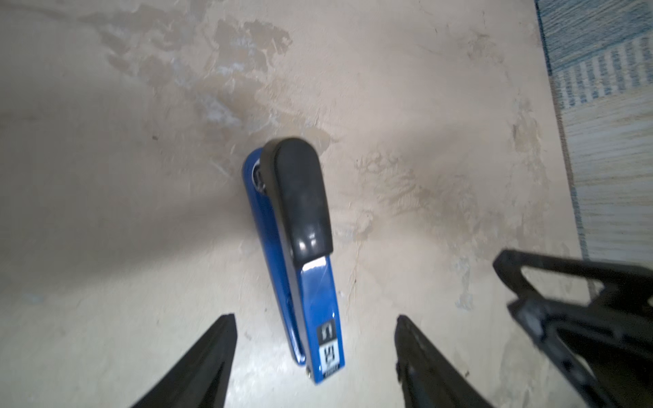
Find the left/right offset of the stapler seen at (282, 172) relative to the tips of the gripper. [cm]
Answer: 1.4 cm to the left
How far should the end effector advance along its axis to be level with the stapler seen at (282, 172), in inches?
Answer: approximately 1.8 in
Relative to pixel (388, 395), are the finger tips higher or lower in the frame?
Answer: higher
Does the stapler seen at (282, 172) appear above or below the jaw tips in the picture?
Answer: above
